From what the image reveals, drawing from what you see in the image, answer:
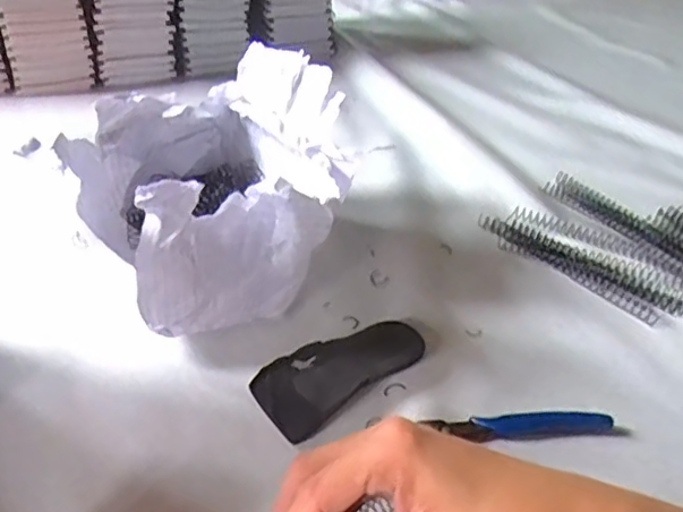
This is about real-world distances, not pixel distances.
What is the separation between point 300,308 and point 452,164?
0.260 meters

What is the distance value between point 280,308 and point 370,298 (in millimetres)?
75

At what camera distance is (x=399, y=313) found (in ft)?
1.671

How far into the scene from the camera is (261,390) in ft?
1.425

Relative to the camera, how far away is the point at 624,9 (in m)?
1.089

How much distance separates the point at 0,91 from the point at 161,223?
45.0cm

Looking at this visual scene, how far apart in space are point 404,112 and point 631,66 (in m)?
0.401

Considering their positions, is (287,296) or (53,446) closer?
(53,446)

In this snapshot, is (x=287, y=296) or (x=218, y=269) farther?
(x=287, y=296)

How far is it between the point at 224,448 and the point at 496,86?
607mm

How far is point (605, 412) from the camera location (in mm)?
443

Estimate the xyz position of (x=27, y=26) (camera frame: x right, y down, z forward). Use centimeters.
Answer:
(-33.4, -24.4, 70.3)

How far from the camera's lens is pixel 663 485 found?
1.349ft

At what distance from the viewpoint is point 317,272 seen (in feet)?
1.767

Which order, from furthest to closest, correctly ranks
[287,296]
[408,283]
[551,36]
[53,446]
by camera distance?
[551,36], [408,283], [287,296], [53,446]

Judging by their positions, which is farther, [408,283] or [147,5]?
[147,5]

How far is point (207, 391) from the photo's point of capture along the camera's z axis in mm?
441

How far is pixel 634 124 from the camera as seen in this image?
759 mm

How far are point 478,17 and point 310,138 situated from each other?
0.624m

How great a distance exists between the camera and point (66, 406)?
1.412 feet

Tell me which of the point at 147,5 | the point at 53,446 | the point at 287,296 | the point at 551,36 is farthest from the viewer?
the point at 551,36

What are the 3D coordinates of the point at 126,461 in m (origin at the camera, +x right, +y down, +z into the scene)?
(-0.130, 0.124, 0.398)

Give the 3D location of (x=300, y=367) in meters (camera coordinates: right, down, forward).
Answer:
(-0.028, 0.076, 0.449)
